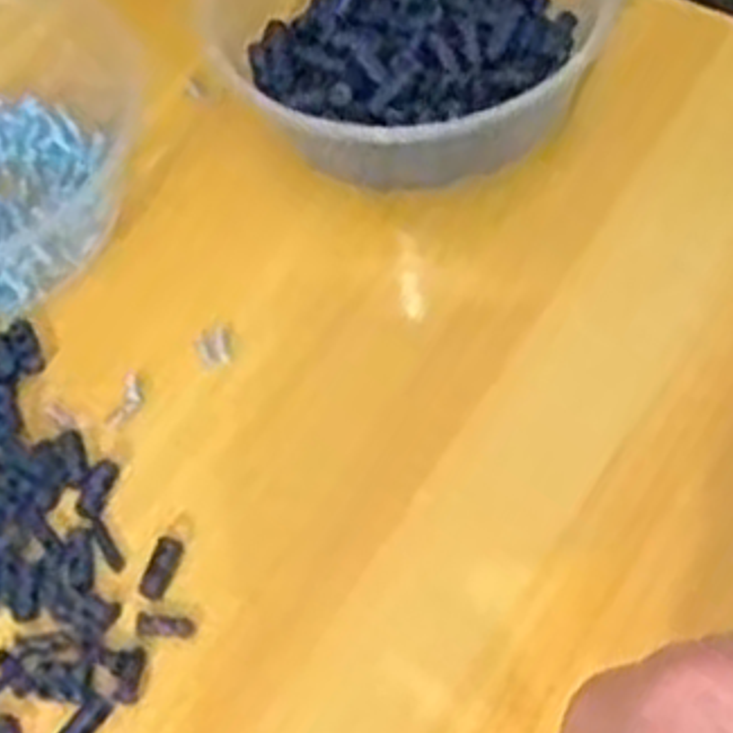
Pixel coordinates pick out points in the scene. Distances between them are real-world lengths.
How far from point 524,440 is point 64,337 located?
6.08 inches

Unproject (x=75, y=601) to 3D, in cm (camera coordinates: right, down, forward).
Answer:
(-8.5, 6.9, 49.7)

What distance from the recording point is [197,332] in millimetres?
546

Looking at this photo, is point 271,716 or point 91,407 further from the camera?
point 91,407

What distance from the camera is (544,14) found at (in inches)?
22.69

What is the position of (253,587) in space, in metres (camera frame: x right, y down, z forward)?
(-0.033, 0.065, 0.493)

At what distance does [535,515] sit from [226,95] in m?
0.191

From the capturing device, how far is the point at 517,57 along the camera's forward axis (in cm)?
56.7

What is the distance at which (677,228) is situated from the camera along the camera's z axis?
54.9 cm

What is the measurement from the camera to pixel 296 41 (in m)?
0.571

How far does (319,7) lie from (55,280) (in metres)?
0.132

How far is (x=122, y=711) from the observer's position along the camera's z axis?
47.7 centimetres

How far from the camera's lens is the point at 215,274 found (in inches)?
21.86

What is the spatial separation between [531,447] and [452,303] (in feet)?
0.190

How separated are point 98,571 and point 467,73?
20.6 centimetres

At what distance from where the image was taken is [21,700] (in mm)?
481

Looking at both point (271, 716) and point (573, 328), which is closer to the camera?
point (271, 716)

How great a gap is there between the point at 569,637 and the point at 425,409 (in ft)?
0.294

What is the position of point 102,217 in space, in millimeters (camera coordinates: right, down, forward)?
(-89, -51, 569)

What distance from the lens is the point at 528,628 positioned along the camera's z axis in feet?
1.569

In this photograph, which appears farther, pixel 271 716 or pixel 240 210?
pixel 240 210
